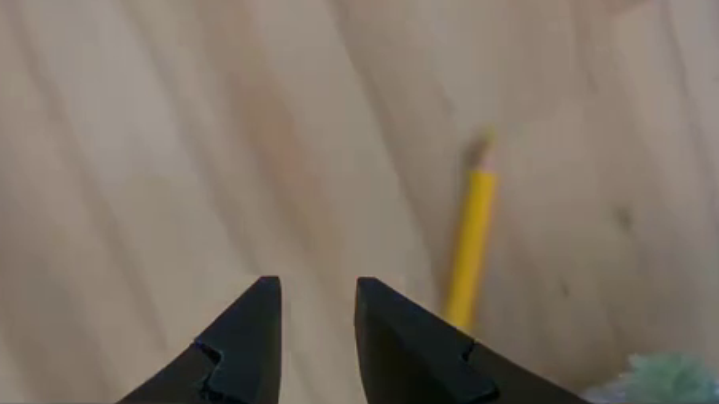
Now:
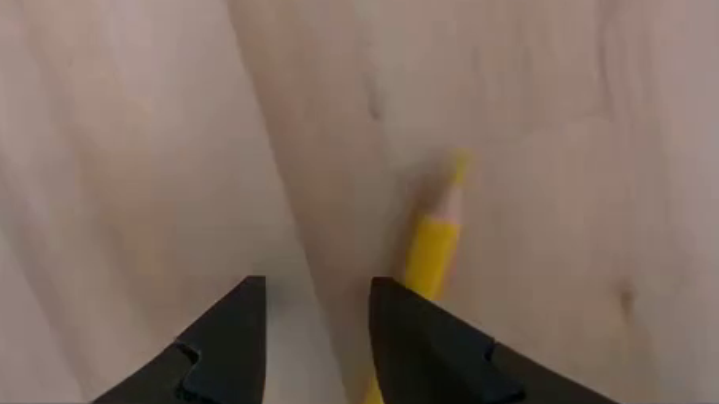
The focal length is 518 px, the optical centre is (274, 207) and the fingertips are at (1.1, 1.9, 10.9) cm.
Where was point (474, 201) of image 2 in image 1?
[509, 160]
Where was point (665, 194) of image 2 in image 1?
[640, 150]
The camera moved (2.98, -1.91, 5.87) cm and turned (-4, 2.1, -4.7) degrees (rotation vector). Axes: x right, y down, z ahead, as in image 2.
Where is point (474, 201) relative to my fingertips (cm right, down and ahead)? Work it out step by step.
In image 1: (509, 160)
Lens distortion: small
Without the rotation = (509, 160) rotated by (4, -2.1, 4.7) degrees = (493, 143)
Shift in y = 143 - 201 = -58 px
Pixels from centre = 143 - 207 = -64 px
Depth = (focal length · move down - pixels from centre · move ahead) / shift = (518 · (-1.91) - (-64) · 5.87) / (-58) = (-989.38 - (-375.68)) / (-58) = -613.7 / (-58) = 10.6 cm
Right of the camera = (x - centre x) · depth / focal length = (474 - 274) · 10.6 / 518 = 4.1 cm
Down from the camera = (y - centre y) · depth / focal length = (201 - 207) · 10.6 / 518 = -0.1 cm
From the fingertips = (right, down, depth) - fingertips = (4.1, -0.1, 10.6) - (1.1, 1.9, 10.9) = (3.0, -2.0, -0.3) cm
If I closed now, would that point be between the fingertips? no
